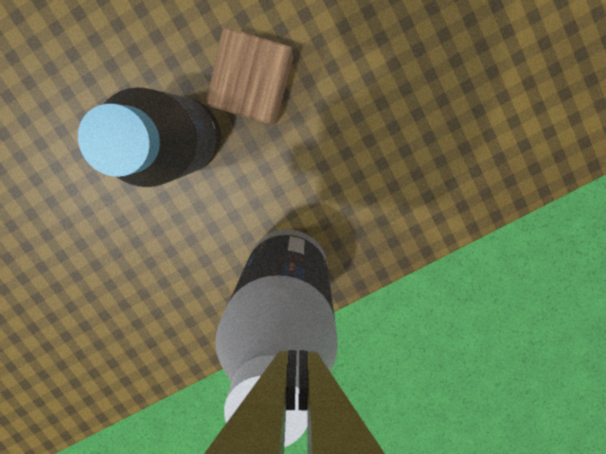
Give the depth of the bottle at pixel 277,317 relative to the camera.
6.9 inches
How far off is the block at pixel 249,76 from whoever took this picture?
9.2 inches
please estimate depth for point 393,63
10.5 inches
which one closer to camera, point 420,140 or point 490,409?
Point 420,140
